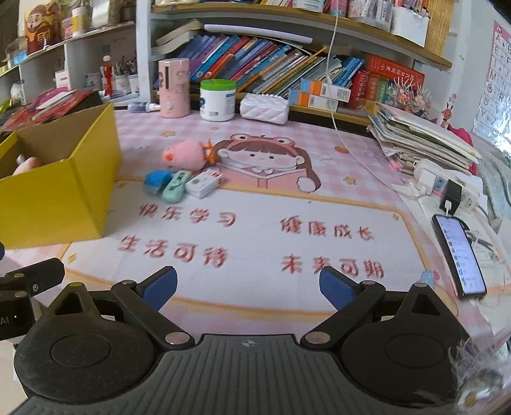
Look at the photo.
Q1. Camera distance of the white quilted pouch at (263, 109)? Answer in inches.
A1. about 22.4 inches

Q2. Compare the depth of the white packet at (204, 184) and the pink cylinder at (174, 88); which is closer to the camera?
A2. the white packet

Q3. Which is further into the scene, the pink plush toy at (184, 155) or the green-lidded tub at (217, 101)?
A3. the green-lidded tub

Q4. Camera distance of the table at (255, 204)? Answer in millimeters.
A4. about 347 millimeters

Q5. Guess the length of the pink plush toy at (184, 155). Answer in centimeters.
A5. about 8.7 centimeters

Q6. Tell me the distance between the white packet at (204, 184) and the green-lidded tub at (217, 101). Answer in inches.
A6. about 12.0 inches

